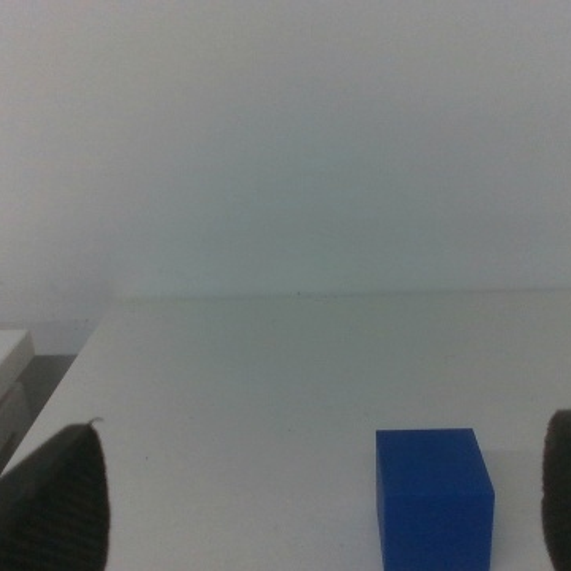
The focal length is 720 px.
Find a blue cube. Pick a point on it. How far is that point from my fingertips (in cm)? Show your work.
Where the fingertips would meet: at (324, 472), depth: about 11.9 cm
Blue cube: at (433, 484), depth: about 32.2 cm
Forward = object depth - fingertip depth = 32.2 - 11.9 = 20.3 cm
Right of the fingertips: about 5.5 cm
Down from the fingertips: about 5.8 cm
Straight-line distance = sqrt(forward^2 + right^2 + down^2) = sqrt(20.3^2 + 5.5^2 + 5.8^2) = 21.8 cm
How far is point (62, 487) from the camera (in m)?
0.100
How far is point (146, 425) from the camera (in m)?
0.474
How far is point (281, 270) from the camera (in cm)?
64.0
